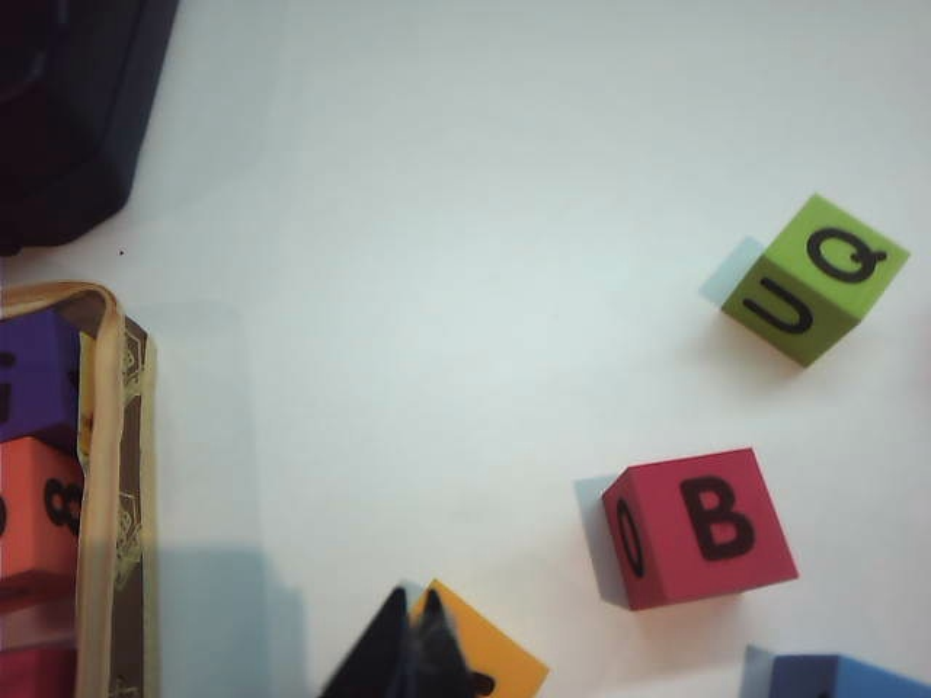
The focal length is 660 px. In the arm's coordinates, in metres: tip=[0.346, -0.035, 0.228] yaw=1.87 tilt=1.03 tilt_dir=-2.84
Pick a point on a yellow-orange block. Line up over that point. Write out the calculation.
Yellow-orange block: pixel (509, 672)
Going straight down, the gripper lands at: (449, 692)
Gap right in the picture: about 0.021 m
Gap up in the picture: about 0.004 m
Picture right, in the arm's axes = (cos(yaw), sin(yaw)) = (cos(1.87), sin(1.87)) = (-0.295, 0.956)
Picture up, in the arm's axes = (-sin(yaw), cos(yaw)) = (-0.956, -0.295)
Move = gap right * picture right + gap up * picture up = 0.021 * (-0.295, 0.956) + 0.004 * (-0.956, -0.295) = (-0.010, 0.019) m
New position = tip + move = (0.346, -0.035) + (-0.010, 0.019) = (0.336, -0.016) m
Length of the move = sqrt((-0.010)^2 + 0.019^2) = 0.021 m
Lined up before the move (within 0.02 m)? 0.021 >= 0.02, so no
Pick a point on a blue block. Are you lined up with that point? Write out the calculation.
Blue block: pixel (800, 675)
Going straight down, the gripper lands at: (449, 692)
Gap right in the picture: about 0.130 m
Gap up in the picture: about 0.008 m
Picture right, in the arm's axes = (cos(yaw), sin(yaw)) = (cos(1.87), sin(1.87)) = (-0.295, 0.956)
Picture up, in the arm's axes = (-sin(yaw), cos(yaw)) = (-0.956, -0.295)
Move = gap right * picture right + gap up * picture up = 0.130 * (-0.295, 0.956) + 0.008 * (-0.956, -0.295) = (-0.046, 0.122) m
New position = tip + move = (0.346, -0.035) + (-0.046, 0.122) = (0.300, 0.087) m
Length of the move = sqrt((-0.046)^2 + 0.122^2) = 0.130 m
Lined up (within 0.02 m)? 0.130 >= 0.02, so no
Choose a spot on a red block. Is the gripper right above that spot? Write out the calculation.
Red block: pixel (40, 672)
Going straight down, the gripper lands at: (449, 692)
Gap right in the picture: about -0.132 m
Gap up in the picture: about 0.000 m
Picture right, in the arm's axes = (cos(yaw), sin(yaw)) = (cos(1.87), sin(1.87)) = (-0.295, 0.956)
Picture up, in the arm's axes = (-sin(yaw), cos(yaw)) = (-0.956, -0.295)
Move = gap right * picture right + gap up * picture up = -0.132 * (-0.295, 0.956) + 0.000 * (-0.956, -0.295) = (0.039, -0.126) m
New position = tip + move = (0.346, -0.035) + (0.039, -0.126) = (0.385, -0.161) m
Length of the move = sqrt(0.039^2 + (-0.126)^2) = 0.132 m
Lined up (within 0.02 m)? 0.132 >= 0.02, so no
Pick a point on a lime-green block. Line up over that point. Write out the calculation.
Lime-green block: pixel (771, 304)
Going straight down, the gripper lands at: (449, 692)
Gap right in the picture: about 0.147 m
Gap up in the picture: about 0.167 m
Picture right, in the arm's axes = (cos(yaw), sin(yaw)) = (cos(1.87), sin(1.87)) = (-0.295, 0.956)
Picture up, in the arm's axes = (-sin(yaw), cos(yaw)) = (-0.956, -0.295)
Move = gap right * picture right + gap up * picture up = 0.147 * (-0.295, 0.956) + 0.167 * (-0.956, -0.295) = (-0.203, 0.091) m
New position = tip + move = (0.346, -0.035) + (-0.203, 0.091) = (0.143, 0.056) m
Length of the move = sqrt((-0.203)^2 + 0.091^2) = 0.222 m
Lined up before the move (within 0.02 m)? 0.222 >= 0.02, so no
